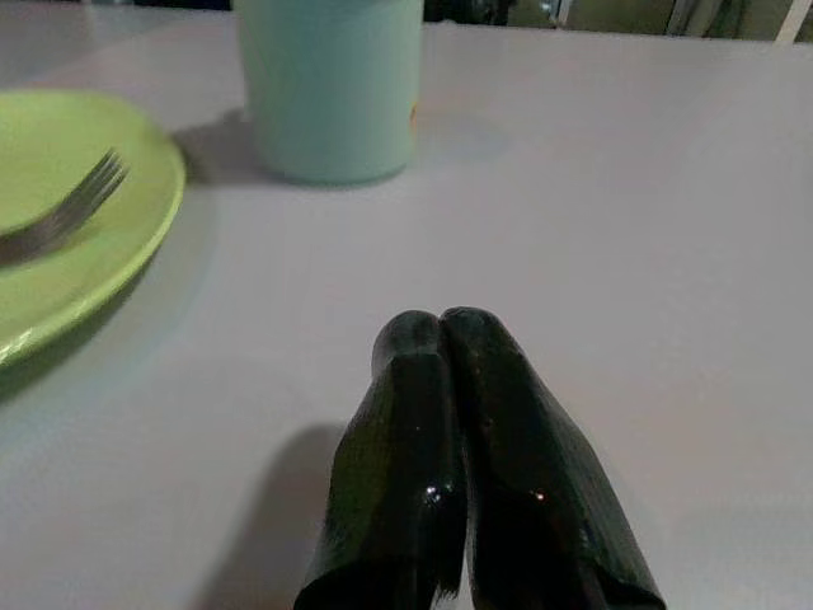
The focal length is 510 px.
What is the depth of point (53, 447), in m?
0.12
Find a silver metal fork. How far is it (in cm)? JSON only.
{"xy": [27, 242], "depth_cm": 16.8}
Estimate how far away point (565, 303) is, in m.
0.17
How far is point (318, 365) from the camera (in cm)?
14.6
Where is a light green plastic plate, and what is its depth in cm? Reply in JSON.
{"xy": [34, 181], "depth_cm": 21.0}
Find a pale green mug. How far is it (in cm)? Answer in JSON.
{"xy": [332, 66], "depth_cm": 20.0}
